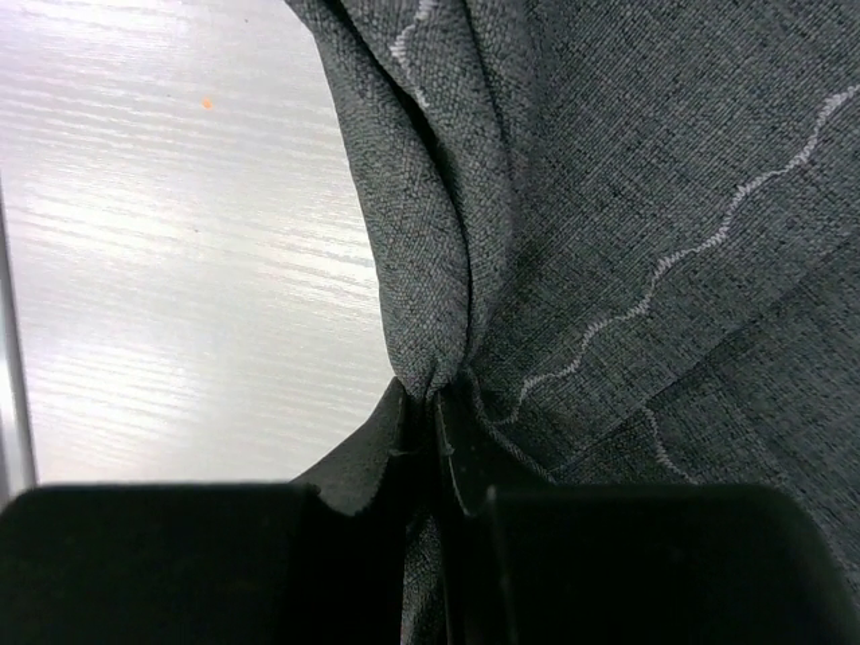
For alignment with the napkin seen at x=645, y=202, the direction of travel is right.
